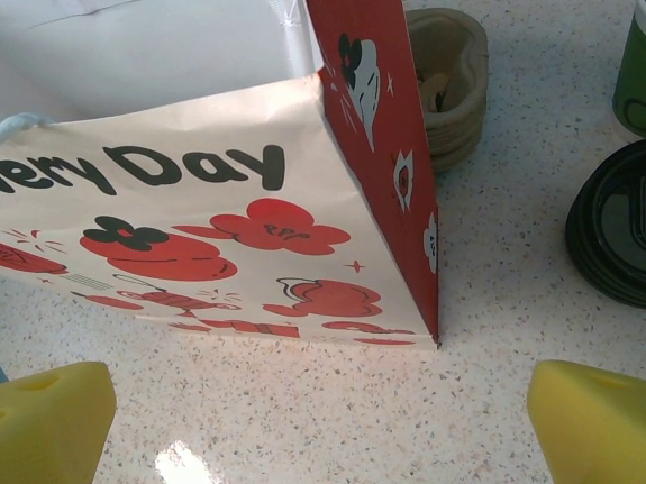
1. How deep is the black lid relative to the fingertips, in the gripper's pointing direction in cm?
16.2 centimetres
2. How deep is the bag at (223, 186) relative to the fingertips, in the gripper's pointing direction in cm?
3.0 centimetres
3. In the photo, does the black lid appear to the left of the hand?
No
4. Is the bag to the gripper's left or to its right?
Left
